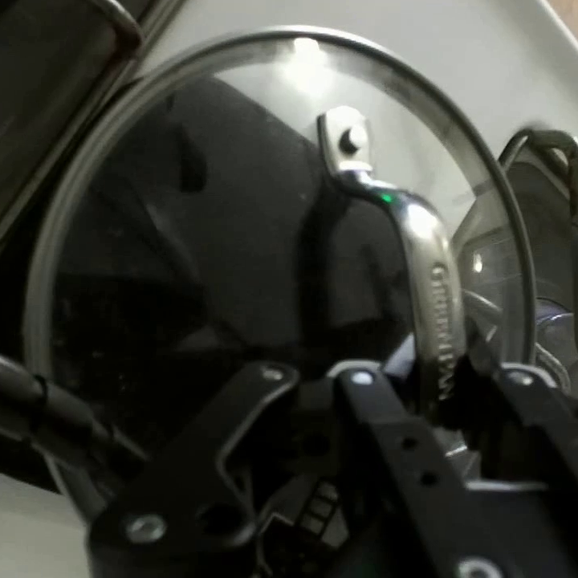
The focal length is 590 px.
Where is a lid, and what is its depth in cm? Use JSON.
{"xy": [239, 250], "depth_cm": 16.6}
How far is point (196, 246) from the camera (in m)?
0.162
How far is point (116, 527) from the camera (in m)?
0.083
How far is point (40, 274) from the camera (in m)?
0.149
